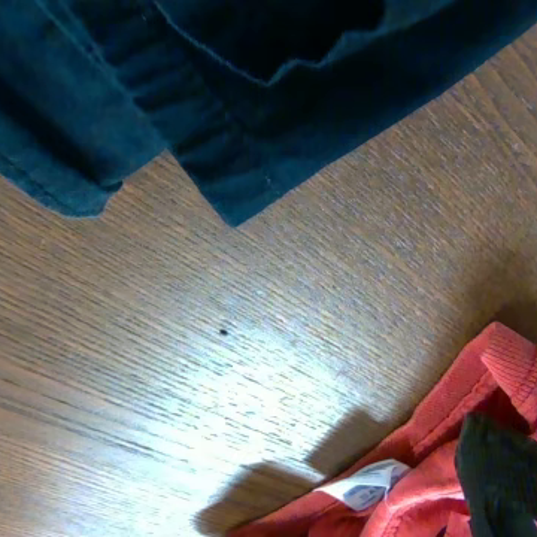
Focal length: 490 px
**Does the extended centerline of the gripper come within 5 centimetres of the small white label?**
No

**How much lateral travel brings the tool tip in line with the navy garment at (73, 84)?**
Left: 3 centimetres

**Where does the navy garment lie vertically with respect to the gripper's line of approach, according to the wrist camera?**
Up: 6 centimetres

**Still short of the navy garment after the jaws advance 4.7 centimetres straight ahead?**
No

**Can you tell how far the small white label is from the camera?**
20 centimetres

